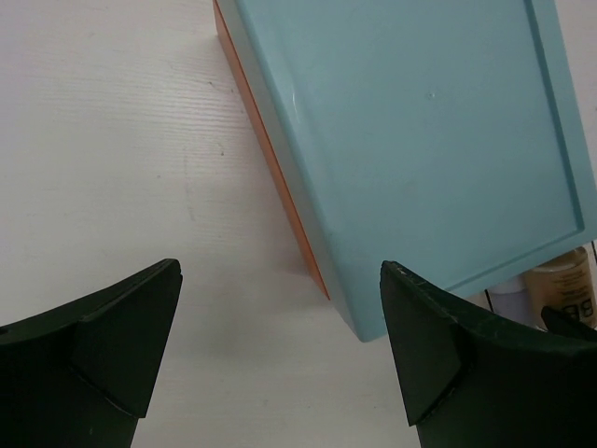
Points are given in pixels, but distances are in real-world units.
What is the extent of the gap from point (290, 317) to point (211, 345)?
78 millimetres

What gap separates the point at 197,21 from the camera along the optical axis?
0.306 meters

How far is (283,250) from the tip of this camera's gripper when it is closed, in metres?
0.191

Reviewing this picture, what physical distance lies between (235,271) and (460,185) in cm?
20.7

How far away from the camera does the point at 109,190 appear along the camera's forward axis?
0.312 m

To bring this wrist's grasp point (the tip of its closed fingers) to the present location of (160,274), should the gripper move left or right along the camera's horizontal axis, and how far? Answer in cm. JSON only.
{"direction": "left", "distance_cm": 4.1}

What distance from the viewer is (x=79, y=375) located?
0.081 m

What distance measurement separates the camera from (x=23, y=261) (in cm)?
30.9

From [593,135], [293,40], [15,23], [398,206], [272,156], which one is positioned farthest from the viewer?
[593,135]

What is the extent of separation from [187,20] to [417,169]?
236mm

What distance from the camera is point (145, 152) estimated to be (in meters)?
0.313

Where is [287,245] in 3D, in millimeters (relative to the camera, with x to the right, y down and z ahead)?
(-3, 17, 340)

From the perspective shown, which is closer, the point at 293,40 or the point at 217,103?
the point at 293,40

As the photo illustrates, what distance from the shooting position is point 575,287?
22.1 centimetres

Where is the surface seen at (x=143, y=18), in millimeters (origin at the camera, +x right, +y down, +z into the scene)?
(-123, -173, 299)

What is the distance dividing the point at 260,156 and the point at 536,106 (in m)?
0.207

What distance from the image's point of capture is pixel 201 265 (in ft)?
1.087

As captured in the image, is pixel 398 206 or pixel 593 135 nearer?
pixel 398 206

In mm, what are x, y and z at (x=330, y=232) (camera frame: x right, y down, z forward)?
(21, 3, 195)

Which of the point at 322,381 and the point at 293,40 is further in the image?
the point at 322,381

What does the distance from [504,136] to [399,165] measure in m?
0.064

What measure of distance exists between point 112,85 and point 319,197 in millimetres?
223

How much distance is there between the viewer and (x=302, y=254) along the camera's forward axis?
0.336 m

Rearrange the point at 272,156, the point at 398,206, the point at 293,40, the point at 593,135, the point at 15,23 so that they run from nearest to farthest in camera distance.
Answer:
the point at 293,40, the point at 398,206, the point at 272,156, the point at 15,23, the point at 593,135

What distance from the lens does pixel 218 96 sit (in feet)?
1.036

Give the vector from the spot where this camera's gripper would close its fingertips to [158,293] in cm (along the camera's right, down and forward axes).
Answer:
(-4.1, 0.6, -2.4)

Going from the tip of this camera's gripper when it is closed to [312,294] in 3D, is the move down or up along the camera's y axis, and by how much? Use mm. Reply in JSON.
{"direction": "down", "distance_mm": 47}
